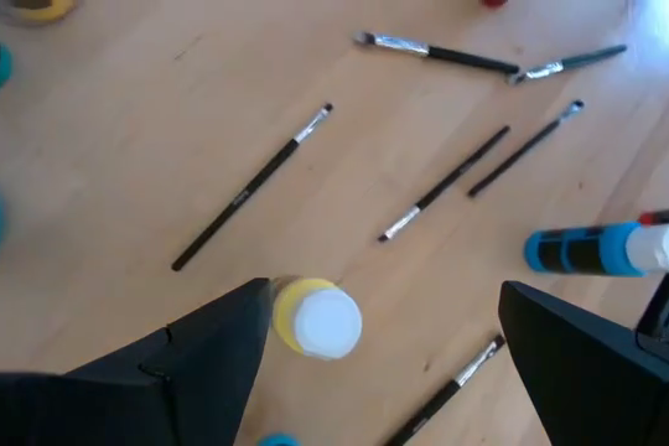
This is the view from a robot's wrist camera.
(1) Distance from the end of the fingers to the metal ferrule seen at (322,113), please.
Solution: roughly 18 cm
(2) How deep is the silver ferrule seen at (413,212) relative to the fingertips, in the gripper's pointing direction?
Solution: roughly 17 cm
(3) Would lining up on the silver ferrule seen at (413,212) mean heading right? True or false?
Solution: true
